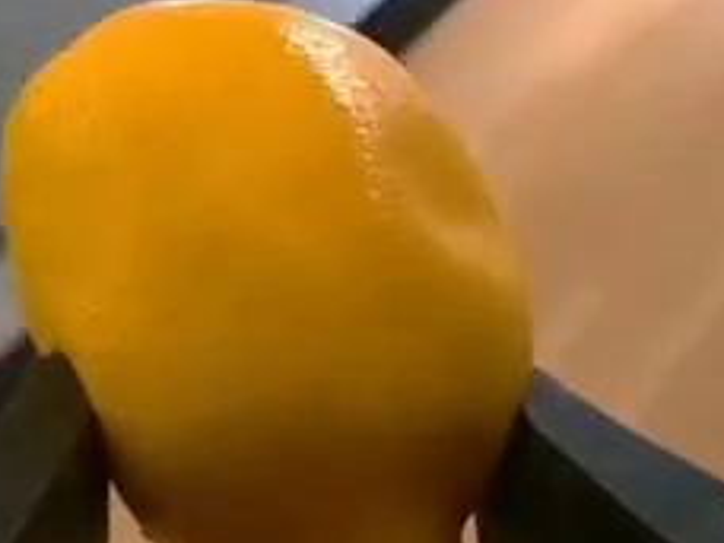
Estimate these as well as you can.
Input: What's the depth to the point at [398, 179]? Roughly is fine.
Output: 94 millimetres
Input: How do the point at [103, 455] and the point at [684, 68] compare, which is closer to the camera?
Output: the point at [103, 455]
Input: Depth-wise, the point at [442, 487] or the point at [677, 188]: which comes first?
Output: the point at [442, 487]
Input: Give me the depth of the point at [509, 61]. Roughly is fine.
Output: 487 millimetres
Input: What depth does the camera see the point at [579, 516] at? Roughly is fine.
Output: 83 millimetres
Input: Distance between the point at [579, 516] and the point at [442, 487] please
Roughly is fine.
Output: 15 millimetres
